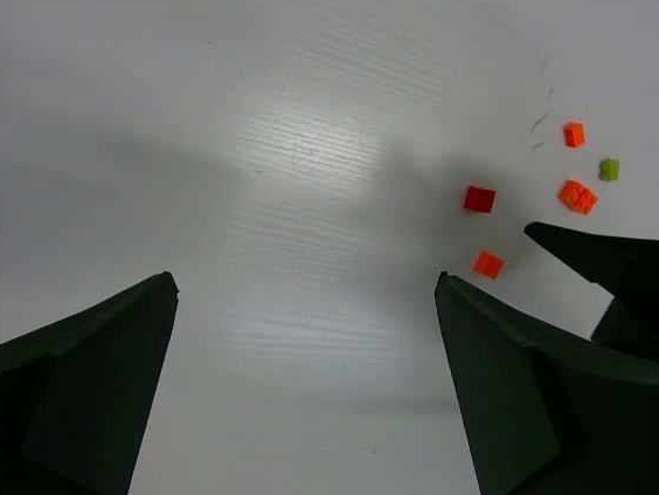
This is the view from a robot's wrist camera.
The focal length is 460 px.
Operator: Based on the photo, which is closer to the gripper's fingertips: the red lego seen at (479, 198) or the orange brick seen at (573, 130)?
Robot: the red lego
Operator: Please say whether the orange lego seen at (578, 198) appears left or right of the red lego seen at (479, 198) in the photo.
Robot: right
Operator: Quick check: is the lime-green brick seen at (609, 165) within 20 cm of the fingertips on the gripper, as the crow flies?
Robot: no
